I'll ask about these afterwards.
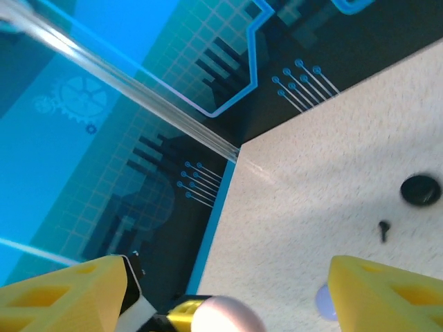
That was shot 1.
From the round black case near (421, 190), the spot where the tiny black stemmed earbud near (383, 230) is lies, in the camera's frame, 3.7 centimetres left, 6.0 centimetres down and 2.6 centimetres forward.
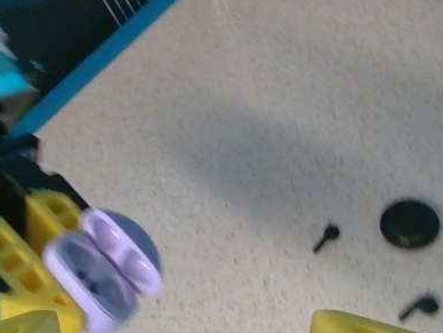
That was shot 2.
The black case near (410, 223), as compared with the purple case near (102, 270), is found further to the right in the image.
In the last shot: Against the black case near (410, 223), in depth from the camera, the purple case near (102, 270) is closer.
